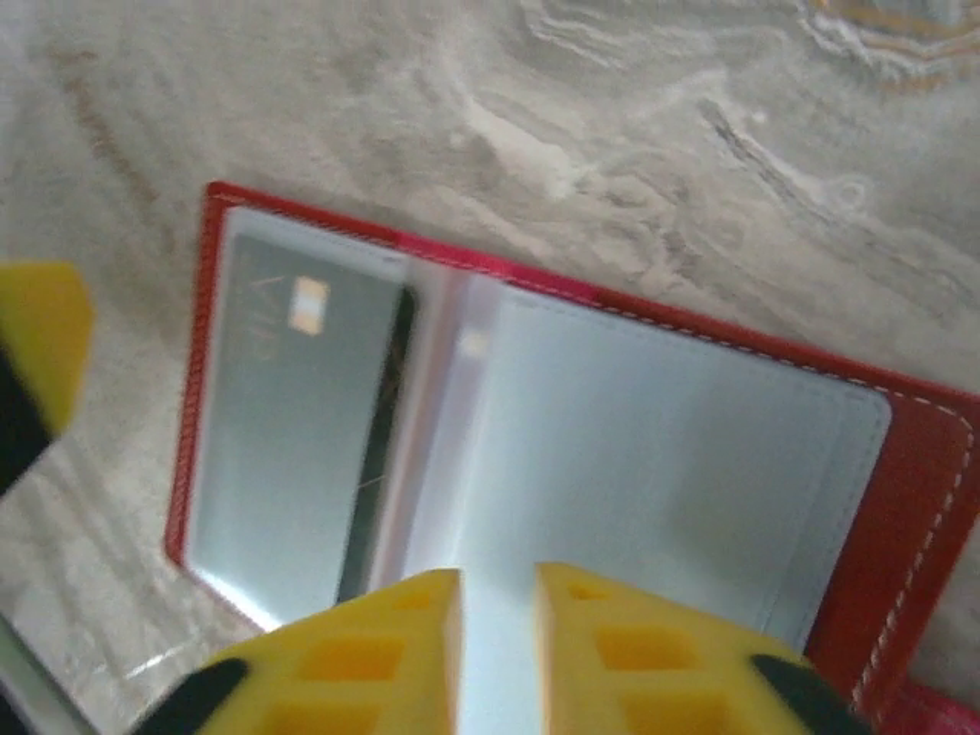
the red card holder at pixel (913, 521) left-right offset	Right 5.7 centimetres.
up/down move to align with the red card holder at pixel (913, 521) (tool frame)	Up 1.8 centimetres.
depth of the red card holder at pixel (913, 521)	8.1 centimetres.
